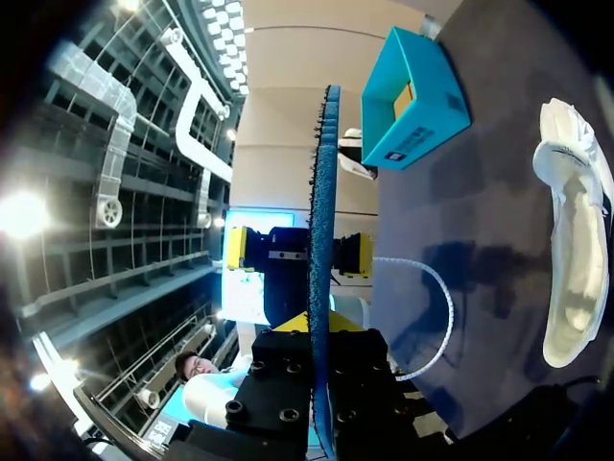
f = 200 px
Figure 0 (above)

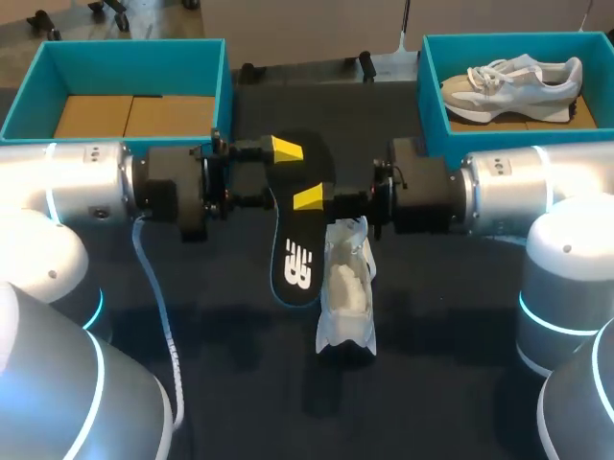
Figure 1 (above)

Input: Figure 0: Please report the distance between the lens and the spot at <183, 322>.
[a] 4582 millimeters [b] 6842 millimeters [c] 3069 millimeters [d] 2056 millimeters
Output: [a]
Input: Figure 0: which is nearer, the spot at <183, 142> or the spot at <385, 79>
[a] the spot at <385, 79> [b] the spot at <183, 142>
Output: [a]
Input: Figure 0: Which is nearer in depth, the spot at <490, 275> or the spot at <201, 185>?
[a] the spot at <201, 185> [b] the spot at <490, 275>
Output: [b]
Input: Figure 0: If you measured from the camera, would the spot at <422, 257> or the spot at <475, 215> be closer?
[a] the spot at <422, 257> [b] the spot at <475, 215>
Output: [b]
